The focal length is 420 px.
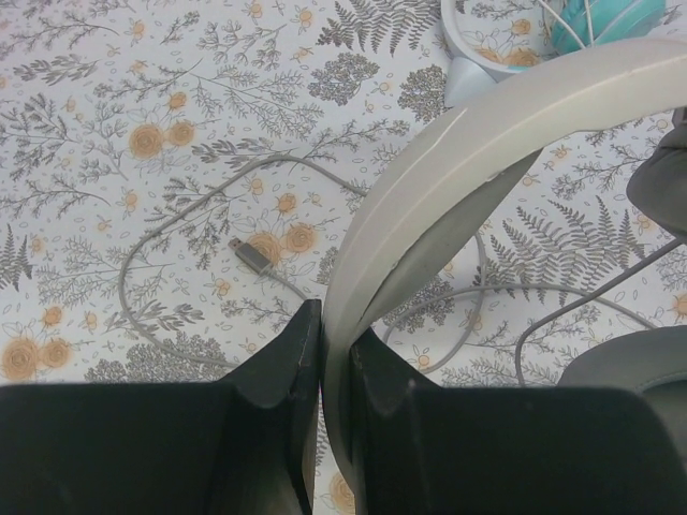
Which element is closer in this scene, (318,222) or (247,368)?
(247,368)

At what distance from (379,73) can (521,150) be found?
0.39 metres

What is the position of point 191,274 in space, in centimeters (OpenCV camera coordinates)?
(-14.5, 1.3, 42.6)

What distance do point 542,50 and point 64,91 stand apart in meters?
0.52

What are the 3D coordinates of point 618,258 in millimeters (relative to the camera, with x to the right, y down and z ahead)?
(258, -3, 379)

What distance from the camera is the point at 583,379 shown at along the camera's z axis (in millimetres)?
186

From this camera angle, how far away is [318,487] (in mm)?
382

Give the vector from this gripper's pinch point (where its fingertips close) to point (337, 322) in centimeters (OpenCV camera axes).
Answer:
(0.2, -0.3, -4.5)

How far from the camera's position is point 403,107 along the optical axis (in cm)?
42.5

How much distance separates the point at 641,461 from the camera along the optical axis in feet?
0.10

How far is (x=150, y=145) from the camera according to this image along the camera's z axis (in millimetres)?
454

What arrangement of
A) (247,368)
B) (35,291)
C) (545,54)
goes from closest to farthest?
(247,368)
(545,54)
(35,291)

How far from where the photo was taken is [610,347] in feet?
0.62

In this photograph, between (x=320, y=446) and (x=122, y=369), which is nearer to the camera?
(x=320, y=446)

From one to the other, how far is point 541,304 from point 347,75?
0.30m

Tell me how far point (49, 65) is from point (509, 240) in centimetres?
54.6

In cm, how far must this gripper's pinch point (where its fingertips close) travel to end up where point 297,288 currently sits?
26.4

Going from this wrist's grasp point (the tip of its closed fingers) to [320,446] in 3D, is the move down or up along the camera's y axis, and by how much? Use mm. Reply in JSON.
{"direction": "down", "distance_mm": 153}

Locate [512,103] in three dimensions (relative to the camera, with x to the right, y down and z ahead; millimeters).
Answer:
(37, -33, 87)

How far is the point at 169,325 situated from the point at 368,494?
391 mm

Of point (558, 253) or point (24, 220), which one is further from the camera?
point (24, 220)

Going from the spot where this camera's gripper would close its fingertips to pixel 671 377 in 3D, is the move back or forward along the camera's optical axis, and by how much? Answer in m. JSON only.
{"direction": "forward", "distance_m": 0.023}

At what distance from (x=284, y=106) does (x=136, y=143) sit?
0.17 metres

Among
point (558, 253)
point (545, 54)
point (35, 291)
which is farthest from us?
point (35, 291)

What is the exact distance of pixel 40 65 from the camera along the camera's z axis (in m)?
0.49

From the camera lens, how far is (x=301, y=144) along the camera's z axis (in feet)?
1.42

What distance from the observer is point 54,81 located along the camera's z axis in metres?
0.48
